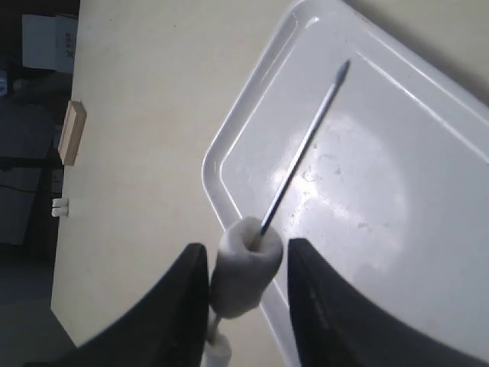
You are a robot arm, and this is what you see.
I need to move sideways to line up with the tray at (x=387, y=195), and the move is 8.0 centimetres to the right.
The camera sees the tray at a depth of 21.1 centimetres.
